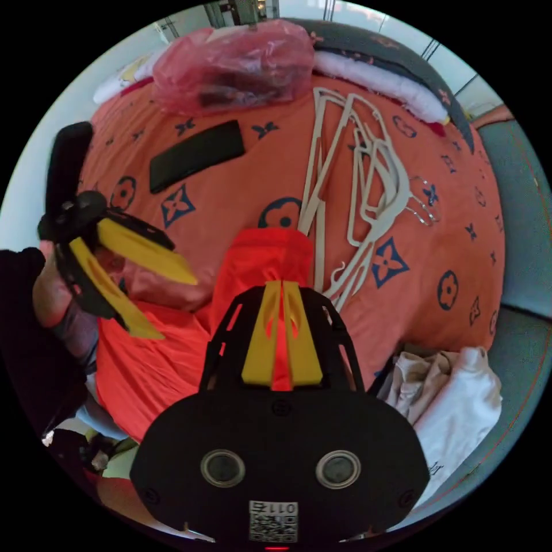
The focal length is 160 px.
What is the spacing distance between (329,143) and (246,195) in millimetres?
152

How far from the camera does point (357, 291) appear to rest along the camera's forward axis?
0.648 ft

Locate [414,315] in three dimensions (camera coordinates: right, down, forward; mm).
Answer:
(207, 52, 189)

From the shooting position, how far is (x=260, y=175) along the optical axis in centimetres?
19.0

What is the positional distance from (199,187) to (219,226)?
7.2 centimetres

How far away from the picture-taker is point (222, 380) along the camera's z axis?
2.22 inches

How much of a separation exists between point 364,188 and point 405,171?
9.3 centimetres

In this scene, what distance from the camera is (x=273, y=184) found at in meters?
0.190

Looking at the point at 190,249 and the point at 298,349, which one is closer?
the point at 298,349

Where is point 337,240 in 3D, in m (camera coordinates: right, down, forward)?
(0.075, -0.053, 0.193)

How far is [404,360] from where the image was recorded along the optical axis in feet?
0.517

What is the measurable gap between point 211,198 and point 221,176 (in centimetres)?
3.4

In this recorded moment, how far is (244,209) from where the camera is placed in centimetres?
19.4

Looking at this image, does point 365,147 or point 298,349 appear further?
point 365,147

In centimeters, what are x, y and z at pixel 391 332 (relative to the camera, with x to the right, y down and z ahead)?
(16.6, 7.4, 19.5)

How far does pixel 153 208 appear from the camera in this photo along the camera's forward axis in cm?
19.7

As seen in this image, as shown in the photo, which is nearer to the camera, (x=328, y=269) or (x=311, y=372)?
(x=311, y=372)

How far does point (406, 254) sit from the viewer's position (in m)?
0.185

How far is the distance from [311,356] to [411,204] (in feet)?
0.878

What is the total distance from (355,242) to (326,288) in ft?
0.231

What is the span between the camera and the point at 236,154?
18.4 cm
